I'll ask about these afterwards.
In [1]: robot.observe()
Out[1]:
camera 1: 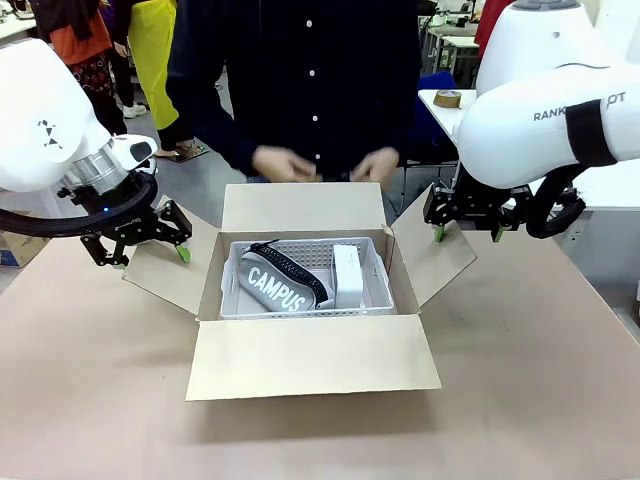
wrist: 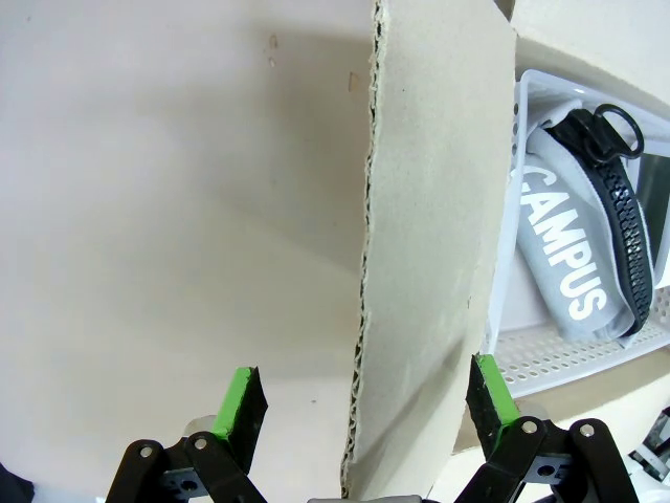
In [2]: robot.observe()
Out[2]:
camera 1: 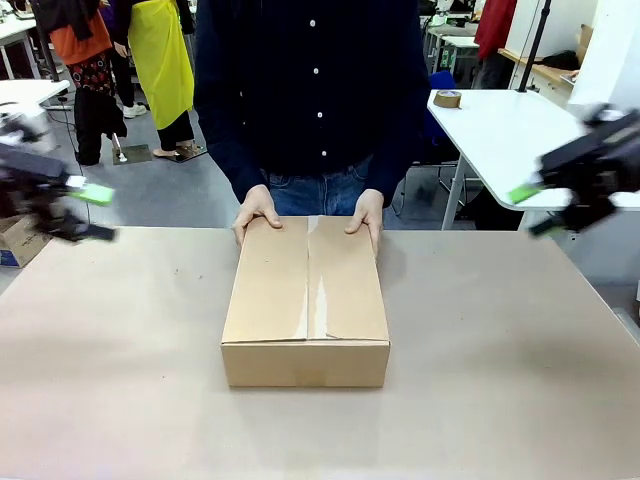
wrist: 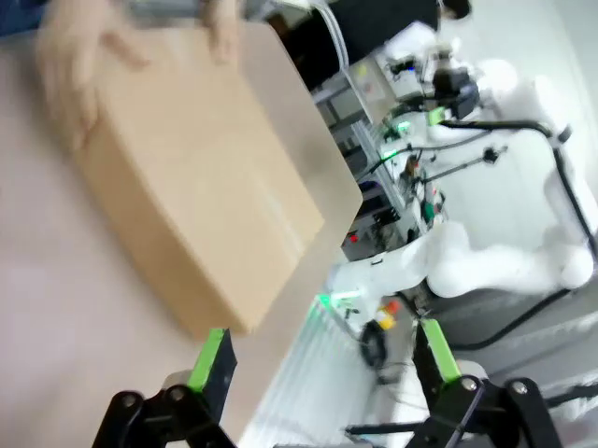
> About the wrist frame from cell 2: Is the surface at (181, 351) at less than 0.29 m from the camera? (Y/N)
N
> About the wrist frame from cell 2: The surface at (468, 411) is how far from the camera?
Approximately 0.077 m.
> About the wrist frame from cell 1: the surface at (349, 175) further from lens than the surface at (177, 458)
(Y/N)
Y
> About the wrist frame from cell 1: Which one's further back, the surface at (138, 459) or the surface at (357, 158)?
The surface at (357, 158) is further.
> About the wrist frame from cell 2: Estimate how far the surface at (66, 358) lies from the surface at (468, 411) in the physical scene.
Roughly 0.362 m.
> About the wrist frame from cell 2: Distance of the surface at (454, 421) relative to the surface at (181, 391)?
Approximately 0.084 m.
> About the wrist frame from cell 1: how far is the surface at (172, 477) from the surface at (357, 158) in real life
Somewhere around 0.239 m.
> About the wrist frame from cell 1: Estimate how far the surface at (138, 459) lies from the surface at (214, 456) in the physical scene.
It comes to 0.022 m.
